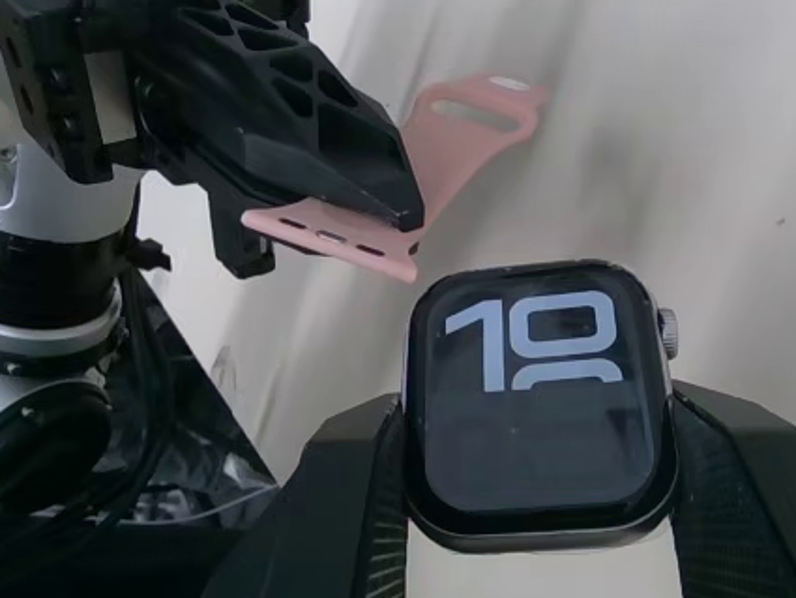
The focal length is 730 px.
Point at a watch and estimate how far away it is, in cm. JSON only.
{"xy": [542, 403], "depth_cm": 9.0}
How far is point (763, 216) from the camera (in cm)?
16.1
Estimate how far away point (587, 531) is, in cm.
8.3
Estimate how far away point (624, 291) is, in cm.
10.0
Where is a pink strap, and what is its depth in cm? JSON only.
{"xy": [441, 164], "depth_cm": 14.2}
